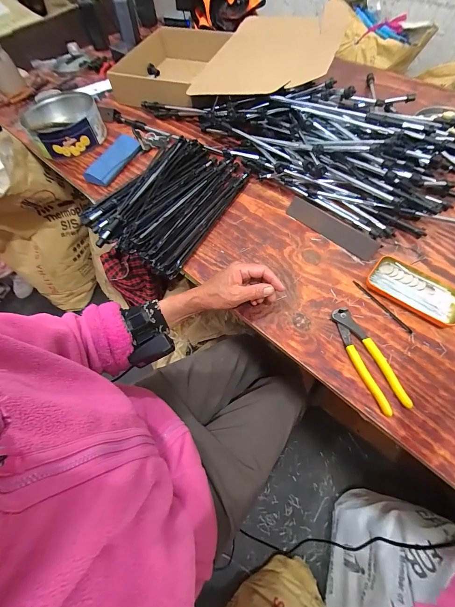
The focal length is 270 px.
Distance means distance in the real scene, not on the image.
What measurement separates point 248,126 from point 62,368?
2.242 feet

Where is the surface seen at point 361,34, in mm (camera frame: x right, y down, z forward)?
(642, -1283, 1311)

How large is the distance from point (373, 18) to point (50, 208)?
186.1 cm

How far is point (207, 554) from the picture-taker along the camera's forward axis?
40.0 centimetres

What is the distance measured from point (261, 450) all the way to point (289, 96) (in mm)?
798

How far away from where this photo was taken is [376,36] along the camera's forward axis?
4.260 ft

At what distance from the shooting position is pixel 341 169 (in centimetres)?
58.2

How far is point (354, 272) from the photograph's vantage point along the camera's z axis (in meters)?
0.50

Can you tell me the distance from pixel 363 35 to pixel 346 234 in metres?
1.42

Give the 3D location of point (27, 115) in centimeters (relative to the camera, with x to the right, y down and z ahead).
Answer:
(-57.4, -53.8, 78.6)

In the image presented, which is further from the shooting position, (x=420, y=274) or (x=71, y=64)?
(x=71, y=64)

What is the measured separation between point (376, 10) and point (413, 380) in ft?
6.25

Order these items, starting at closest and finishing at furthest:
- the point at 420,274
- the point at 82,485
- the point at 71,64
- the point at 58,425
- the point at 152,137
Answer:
the point at 82,485 < the point at 58,425 < the point at 420,274 < the point at 152,137 < the point at 71,64

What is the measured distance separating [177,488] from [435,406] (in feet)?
1.28

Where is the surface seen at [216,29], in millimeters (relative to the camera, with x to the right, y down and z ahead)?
(-40, -1010, 1010)

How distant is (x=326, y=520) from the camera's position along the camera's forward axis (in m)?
0.95

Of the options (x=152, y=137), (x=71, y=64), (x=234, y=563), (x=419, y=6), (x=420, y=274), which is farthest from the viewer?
(x=419, y=6)

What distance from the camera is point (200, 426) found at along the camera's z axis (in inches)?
22.49

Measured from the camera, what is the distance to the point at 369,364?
0.42 metres

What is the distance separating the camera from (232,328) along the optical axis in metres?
0.90

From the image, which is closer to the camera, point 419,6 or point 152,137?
point 152,137

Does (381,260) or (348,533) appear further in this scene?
(348,533)

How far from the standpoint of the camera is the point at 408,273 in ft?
1.61
